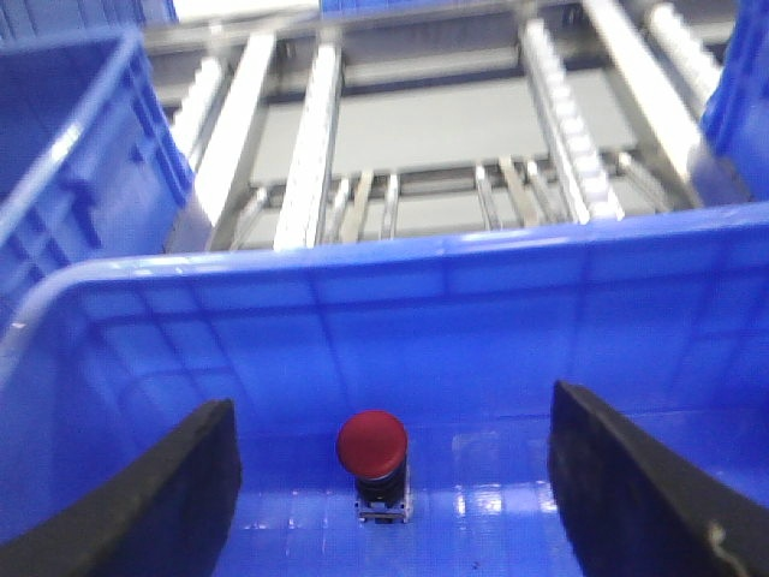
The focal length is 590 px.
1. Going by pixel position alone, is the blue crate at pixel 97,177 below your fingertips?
No.
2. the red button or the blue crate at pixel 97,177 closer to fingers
Closer one's the red button.
